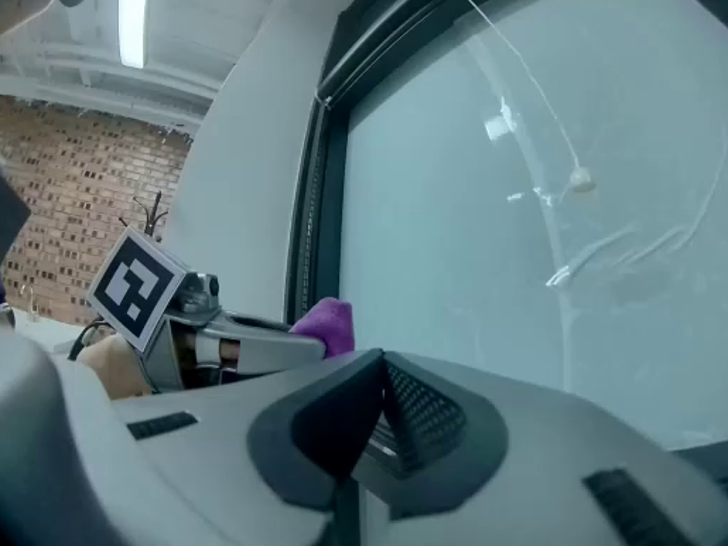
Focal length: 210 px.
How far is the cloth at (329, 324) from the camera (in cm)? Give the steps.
Real size: about 5.3 cm
Edges: (309, 310), (353, 341)
Size in pixels = sqrt((353 - 309)^2 + (341 - 310)^2) = 54 px
Distance from the camera = focal length * real size / size in pixels = 210 * 5.3 / 54 = 20.6 cm
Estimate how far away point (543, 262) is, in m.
0.189
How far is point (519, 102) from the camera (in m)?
0.221
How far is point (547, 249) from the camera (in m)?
0.187
